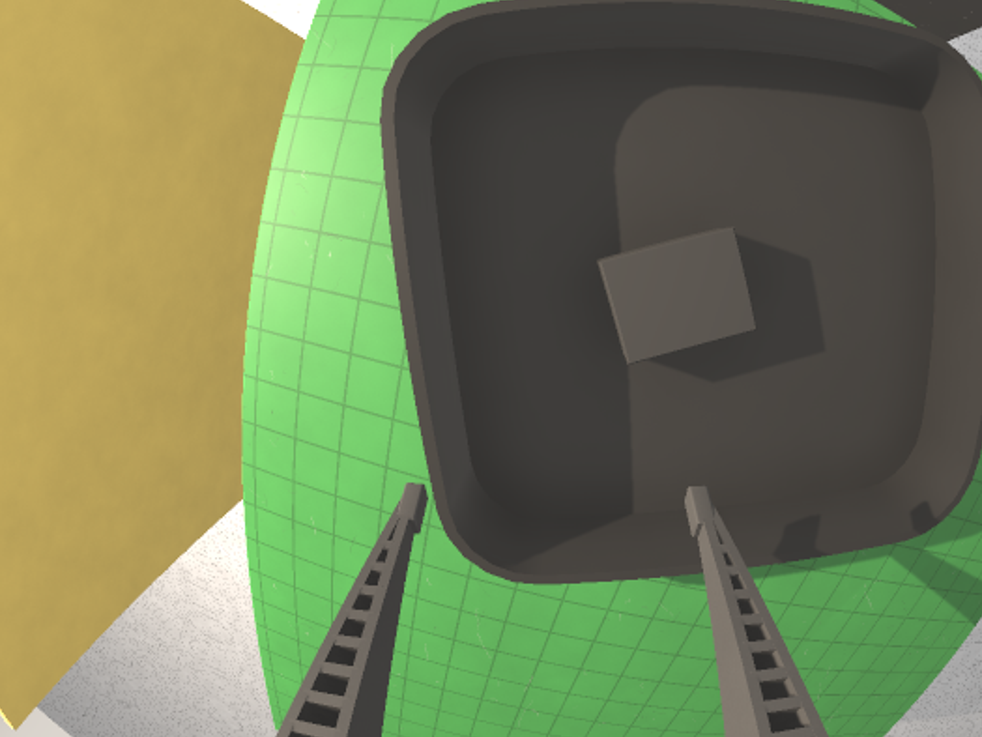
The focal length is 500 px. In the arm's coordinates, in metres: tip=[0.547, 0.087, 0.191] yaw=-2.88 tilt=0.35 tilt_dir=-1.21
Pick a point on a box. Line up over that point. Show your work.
Box: pixel (678, 294)
Where the gripper would land: (564, 390)
Offset right in the image ≈ 0.048 m
Offset up in the image ≈ 0.052 m
Image right, in the arm's axes = (cos(yaw), sin(yaw)) = (cos(-2.88), sin(-2.88)) = (-0.966, -0.259)
Image up, in the arm's axes = (-sin(yaw), cos(yaw)) = (0.259, -0.966)
Move = offset right · image right + offset up · image up = 0.048 · (-0.966, -0.259) + 0.052 · (0.259, -0.966) = (-0.033, -0.063) m
New position = tip + move = (0.547, 0.087) + (-0.033, -0.063) = (0.514, 0.024) m
Distance to move = √((-0.033)² + (-0.063)²) = 0.071 m
Lined up already (within 0.02 m)? 0.071 ≥ 0.02, so no
